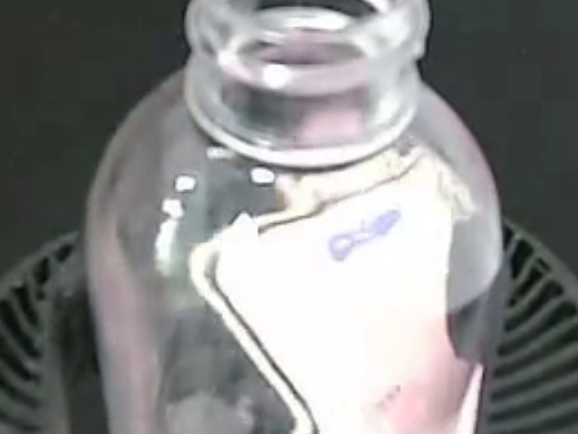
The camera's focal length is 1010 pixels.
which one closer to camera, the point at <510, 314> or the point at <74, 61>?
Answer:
The point at <510, 314>
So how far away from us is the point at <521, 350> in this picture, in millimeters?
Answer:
112 mm
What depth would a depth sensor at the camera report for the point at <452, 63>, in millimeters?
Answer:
298 mm
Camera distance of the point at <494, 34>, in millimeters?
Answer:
304 mm
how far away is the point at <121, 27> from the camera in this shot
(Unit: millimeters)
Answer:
268 mm
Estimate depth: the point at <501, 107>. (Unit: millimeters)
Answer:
301 mm
